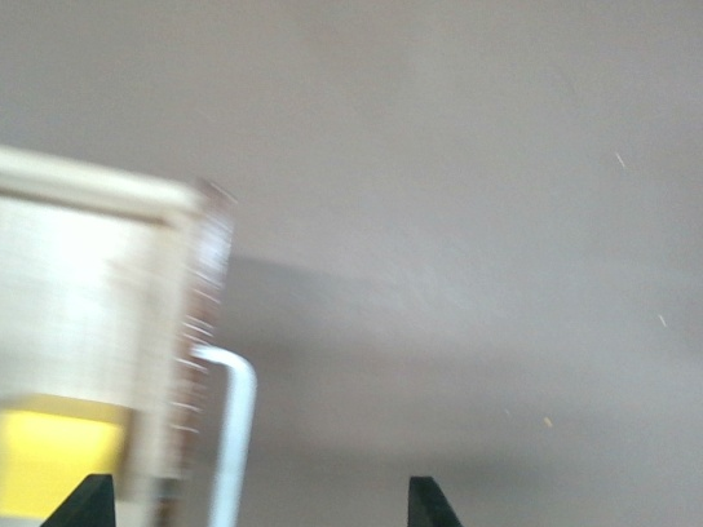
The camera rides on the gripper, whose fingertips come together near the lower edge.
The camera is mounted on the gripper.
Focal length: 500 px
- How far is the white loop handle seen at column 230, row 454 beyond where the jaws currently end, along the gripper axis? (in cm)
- 24.7 cm.
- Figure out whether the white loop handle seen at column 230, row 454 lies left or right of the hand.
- Left.
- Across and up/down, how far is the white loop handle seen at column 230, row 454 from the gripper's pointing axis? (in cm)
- Left by 4.3 cm, then down by 7.5 cm.
